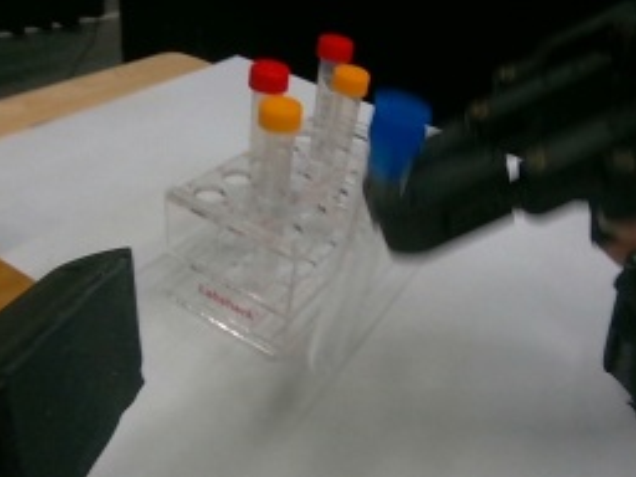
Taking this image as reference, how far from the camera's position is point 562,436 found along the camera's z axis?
0.896ft

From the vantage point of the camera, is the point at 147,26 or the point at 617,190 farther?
the point at 147,26

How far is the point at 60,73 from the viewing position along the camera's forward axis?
199.9 cm

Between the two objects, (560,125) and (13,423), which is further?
(560,125)

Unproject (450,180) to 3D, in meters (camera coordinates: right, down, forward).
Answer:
(0.038, -0.017, 0.156)

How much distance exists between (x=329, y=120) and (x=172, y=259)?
5.35 inches

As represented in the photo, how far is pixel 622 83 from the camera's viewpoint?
0.180 metres

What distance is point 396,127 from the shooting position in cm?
15.0

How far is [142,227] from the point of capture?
0.366 m

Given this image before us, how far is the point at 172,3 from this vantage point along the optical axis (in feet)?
4.766

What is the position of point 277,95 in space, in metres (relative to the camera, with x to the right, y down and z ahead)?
(-0.021, -0.074, 0.282)

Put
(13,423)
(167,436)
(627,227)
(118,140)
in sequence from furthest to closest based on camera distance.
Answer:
1. (118,140)
2. (167,436)
3. (627,227)
4. (13,423)

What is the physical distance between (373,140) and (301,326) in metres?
0.178

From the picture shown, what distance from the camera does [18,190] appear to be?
1.242ft

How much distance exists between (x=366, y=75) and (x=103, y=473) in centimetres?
24.4

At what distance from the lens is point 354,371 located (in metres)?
0.291

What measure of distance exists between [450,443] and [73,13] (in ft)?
8.629

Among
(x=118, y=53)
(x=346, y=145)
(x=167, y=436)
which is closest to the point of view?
(x=167, y=436)

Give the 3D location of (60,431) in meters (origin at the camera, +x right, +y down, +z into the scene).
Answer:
(-0.036, 0.027, 0.074)

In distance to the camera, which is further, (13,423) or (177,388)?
(177,388)

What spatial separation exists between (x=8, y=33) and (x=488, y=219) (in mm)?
2515

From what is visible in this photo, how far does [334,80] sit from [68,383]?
0.267m

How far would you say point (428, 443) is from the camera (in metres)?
0.260
